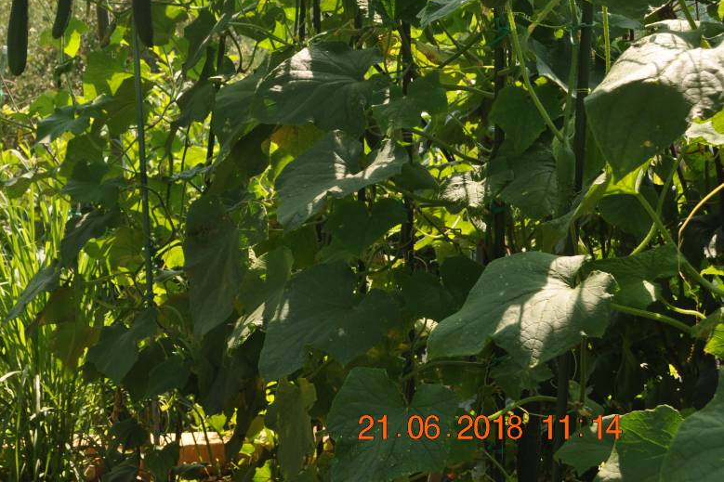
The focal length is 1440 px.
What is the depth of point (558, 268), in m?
1.685
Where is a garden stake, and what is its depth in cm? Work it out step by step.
Pixel: (141, 159)
Opposite edges: (136, 31), (152, 305)
Span in the image = √((152 - 136)² + (305 - 31)²) = 274 px
Physical span ≈ 51.2 cm
Distance = focal length × physical span / span in the image = 1440 × 51.2 / 274 = 269.1 cm
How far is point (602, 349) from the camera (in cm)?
237.1
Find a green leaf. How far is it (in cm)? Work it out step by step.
Pixel: (528, 310)
Opposite edges: (430, 336), (615, 285)
Span in the image = √((615 - 430)² + (336 - 285)²) = 192 px
Physical span ≈ 21.4 cm
Distance = focal length × physical span / span in the image = 1440 × 21.4 / 192 = 160.5 cm
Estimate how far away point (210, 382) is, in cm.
251.5
